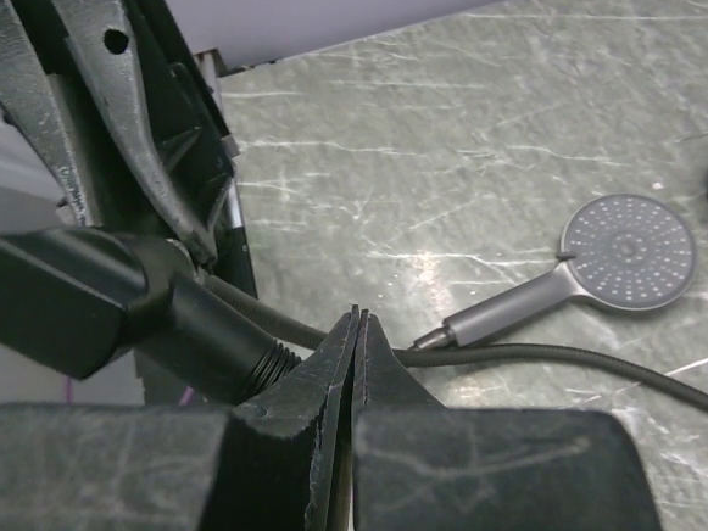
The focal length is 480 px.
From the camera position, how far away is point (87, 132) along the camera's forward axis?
0.512 feet

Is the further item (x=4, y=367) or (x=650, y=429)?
(x=4, y=367)

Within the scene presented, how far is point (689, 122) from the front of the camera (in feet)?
1.695

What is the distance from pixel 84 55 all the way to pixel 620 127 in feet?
1.779

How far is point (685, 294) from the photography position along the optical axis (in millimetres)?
435

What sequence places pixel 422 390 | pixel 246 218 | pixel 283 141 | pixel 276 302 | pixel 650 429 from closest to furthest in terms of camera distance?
pixel 422 390, pixel 650 429, pixel 276 302, pixel 246 218, pixel 283 141

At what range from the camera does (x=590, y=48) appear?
0.580 m

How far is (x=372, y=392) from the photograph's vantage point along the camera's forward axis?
86 millimetres

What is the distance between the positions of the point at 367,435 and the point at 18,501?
0.022m

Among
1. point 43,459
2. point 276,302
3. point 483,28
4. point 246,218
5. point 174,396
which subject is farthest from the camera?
point 483,28

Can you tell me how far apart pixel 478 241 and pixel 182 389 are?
12.55 inches

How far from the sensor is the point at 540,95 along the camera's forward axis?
0.557 metres

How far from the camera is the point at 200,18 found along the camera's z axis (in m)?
0.601

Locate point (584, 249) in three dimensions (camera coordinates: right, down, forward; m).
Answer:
(0.216, -0.015, 0.437)

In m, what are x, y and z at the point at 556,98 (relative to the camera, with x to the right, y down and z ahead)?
(0.239, -0.198, 0.552)

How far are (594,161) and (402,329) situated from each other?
0.928ft

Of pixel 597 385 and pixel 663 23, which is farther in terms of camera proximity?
pixel 663 23

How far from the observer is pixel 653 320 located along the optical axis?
0.428 meters

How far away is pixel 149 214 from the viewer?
15.6 cm

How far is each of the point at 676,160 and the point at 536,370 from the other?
28.9 centimetres

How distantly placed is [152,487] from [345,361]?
0.075m

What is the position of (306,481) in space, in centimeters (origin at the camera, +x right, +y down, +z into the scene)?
(-0.5, 2.3, 5.1)

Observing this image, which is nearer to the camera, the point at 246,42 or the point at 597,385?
the point at 597,385
